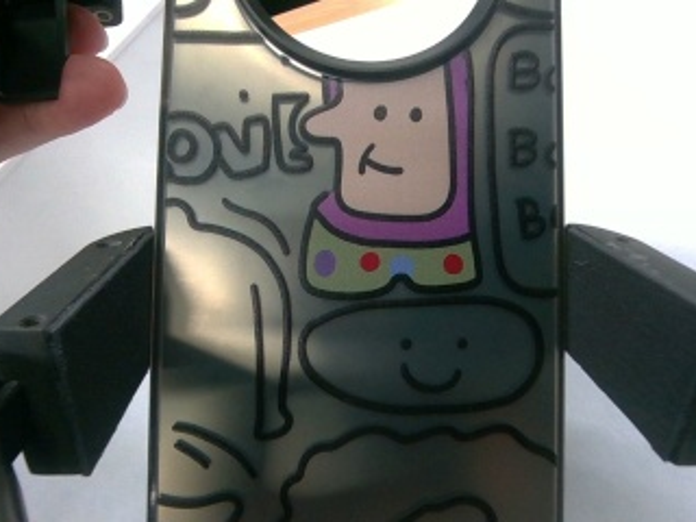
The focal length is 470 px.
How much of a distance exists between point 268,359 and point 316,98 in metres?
0.053

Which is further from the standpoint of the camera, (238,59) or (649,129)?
(649,129)

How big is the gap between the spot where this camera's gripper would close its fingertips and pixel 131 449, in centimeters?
15.6

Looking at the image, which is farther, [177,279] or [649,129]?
[649,129]

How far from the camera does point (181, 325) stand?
0.312 ft

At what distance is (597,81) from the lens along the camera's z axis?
0.690ft

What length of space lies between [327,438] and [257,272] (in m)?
0.037

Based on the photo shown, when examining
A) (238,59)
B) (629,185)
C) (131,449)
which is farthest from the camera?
(131,449)

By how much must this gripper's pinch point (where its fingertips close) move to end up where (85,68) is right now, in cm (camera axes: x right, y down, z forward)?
(-7.3, -5.8, 1.0)

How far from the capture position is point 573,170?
19.0 cm

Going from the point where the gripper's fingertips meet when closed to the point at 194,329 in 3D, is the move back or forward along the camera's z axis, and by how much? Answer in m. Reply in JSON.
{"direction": "back", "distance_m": 0.018}

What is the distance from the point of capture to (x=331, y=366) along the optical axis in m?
0.097

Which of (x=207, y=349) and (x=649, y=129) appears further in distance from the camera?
(x=649, y=129)

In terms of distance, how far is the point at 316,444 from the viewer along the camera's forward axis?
9.6 centimetres

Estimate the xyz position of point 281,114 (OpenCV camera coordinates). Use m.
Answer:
(-0.013, -0.029, 0.092)

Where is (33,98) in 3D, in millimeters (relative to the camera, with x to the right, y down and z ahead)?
(-82, -42, 118)

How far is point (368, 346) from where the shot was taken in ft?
0.318

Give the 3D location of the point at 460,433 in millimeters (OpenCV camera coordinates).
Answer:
(23, 35, 97)

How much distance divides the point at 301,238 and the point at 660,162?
14.8 cm

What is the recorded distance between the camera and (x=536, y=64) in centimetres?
9.2

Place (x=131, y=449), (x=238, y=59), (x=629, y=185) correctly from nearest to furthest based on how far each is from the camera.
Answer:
(x=238, y=59) → (x=629, y=185) → (x=131, y=449)

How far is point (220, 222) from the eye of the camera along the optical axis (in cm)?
9.5

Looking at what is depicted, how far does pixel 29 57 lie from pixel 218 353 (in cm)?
9.1

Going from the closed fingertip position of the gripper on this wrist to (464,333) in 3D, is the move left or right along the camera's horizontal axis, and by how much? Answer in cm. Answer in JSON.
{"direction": "right", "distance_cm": 2.1}

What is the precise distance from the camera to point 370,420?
9.7 cm

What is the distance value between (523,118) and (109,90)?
4.23 inches

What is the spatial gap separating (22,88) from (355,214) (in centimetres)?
9.3
